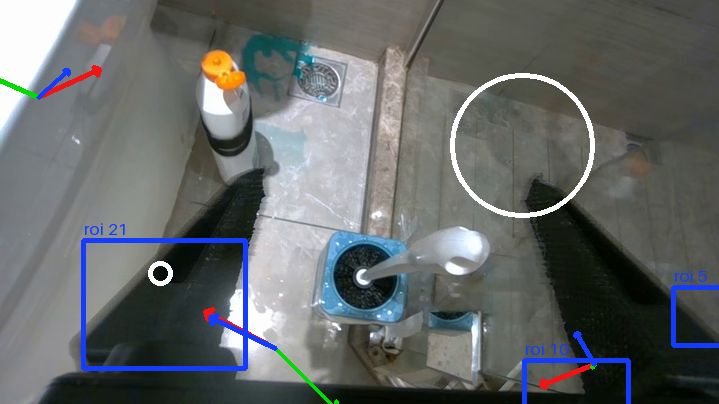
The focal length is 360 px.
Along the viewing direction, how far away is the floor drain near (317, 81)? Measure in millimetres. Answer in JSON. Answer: {"value_mm": 703}
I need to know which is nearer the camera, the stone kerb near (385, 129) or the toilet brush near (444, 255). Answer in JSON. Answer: {"value": "toilet brush"}
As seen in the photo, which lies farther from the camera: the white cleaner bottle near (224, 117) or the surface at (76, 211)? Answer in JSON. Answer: {"value": "white cleaner bottle near (224, 117)"}
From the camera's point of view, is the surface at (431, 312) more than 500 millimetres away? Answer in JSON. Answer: {"value": false}
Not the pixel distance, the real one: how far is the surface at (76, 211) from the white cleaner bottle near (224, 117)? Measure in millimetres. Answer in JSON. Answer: {"value_mm": 172}
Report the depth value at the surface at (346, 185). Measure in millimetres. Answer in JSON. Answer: {"value_mm": 657}
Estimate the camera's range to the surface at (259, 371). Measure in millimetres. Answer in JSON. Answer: {"value_mm": 538}
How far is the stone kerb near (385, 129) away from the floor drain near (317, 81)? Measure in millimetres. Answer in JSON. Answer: {"value_mm": 172}
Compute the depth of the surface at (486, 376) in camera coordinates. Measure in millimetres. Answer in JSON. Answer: {"value_mm": 261}
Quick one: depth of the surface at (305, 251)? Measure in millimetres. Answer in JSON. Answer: {"value_mm": 603}
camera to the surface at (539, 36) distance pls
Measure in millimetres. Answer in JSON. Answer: {"value_mm": 623}
